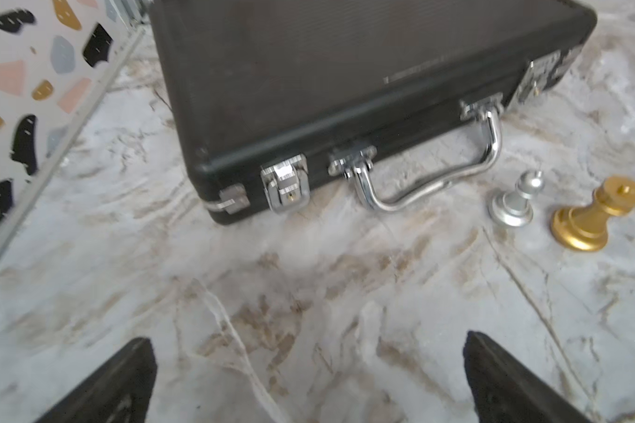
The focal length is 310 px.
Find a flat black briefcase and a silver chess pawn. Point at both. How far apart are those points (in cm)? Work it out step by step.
Flat black briefcase: at (350, 51), depth: about 21.1 cm
Silver chess pawn: at (515, 204), depth: about 19.5 cm
Gap across the image: about 13.8 cm
Depth gap = 21.1 - 19.5 = 1.6 cm
Distance = sqrt(gap across the image^2 + depth gap^2) = sqrt(13.8^2 + 1.6^2) = 13.9 cm
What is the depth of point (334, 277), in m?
0.193
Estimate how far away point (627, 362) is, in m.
0.159
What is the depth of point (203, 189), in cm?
17.4
